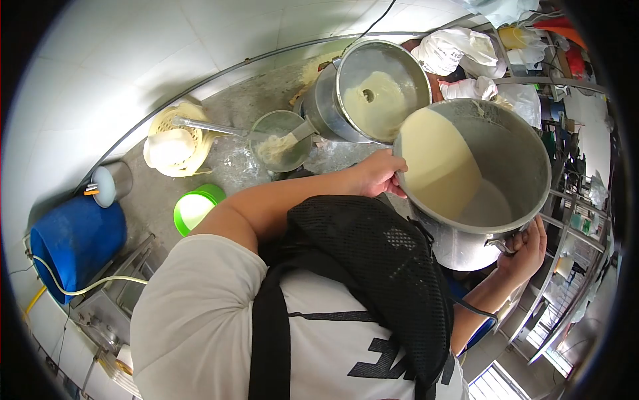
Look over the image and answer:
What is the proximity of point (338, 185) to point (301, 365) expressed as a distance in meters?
0.293

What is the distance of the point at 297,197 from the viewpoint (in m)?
0.326

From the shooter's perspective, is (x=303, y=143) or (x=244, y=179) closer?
(x=303, y=143)

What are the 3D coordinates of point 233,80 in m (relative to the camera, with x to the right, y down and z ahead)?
(-0.515, -0.773, 1.047)

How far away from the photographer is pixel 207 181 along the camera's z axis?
124.2cm

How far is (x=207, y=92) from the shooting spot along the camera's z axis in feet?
3.338

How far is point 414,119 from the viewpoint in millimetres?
437

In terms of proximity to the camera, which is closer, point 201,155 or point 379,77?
point 379,77

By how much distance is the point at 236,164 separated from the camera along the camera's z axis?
123.7 cm

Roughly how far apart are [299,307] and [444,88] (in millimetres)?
1755

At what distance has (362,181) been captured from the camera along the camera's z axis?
0.368 metres

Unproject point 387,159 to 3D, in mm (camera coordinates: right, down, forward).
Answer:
(137, -84, 364)

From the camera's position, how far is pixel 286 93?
1164mm

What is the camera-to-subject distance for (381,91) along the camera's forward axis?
566mm

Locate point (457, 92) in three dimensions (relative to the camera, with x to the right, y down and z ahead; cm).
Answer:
(108.7, -84.9, 110.4)

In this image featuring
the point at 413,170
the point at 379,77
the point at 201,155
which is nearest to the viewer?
the point at 413,170

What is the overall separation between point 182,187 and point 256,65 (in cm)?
92.4

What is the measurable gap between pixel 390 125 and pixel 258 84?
965 mm

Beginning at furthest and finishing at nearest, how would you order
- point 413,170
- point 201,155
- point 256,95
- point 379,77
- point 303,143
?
1. point 256,95
2. point 303,143
3. point 201,155
4. point 379,77
5. point 413,170

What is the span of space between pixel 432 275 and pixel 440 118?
18.46 inches

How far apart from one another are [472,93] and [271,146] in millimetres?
1466

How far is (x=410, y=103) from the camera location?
0.549 meters
